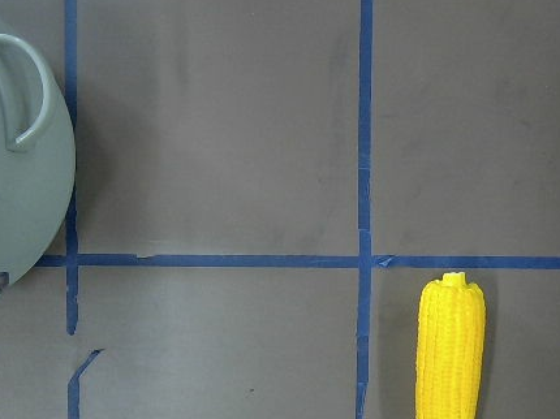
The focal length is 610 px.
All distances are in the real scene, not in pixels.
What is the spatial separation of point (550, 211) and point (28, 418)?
0.47m

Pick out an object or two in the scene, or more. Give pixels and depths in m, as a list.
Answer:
- corn [451,387]: 0.443 m

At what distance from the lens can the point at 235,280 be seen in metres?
0.51

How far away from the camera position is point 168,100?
511mm

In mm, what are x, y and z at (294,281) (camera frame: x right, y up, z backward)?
(12, -60, -500)

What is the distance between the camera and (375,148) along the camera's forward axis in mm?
493

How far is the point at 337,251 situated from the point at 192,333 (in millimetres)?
140

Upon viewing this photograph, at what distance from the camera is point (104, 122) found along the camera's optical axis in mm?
516

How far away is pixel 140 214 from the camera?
513 mm

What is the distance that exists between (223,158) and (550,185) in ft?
0.88

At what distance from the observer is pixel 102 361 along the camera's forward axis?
1.694 feet

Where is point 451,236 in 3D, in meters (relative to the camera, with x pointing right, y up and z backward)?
(0.140, -0.022, -0.487)

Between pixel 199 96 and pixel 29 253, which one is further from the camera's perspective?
pixel 199 96

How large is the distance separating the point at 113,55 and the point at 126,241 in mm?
153

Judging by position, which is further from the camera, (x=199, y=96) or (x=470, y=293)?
(x=199, y=96)

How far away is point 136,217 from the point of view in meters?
0.51

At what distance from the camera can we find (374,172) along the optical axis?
1.618ft
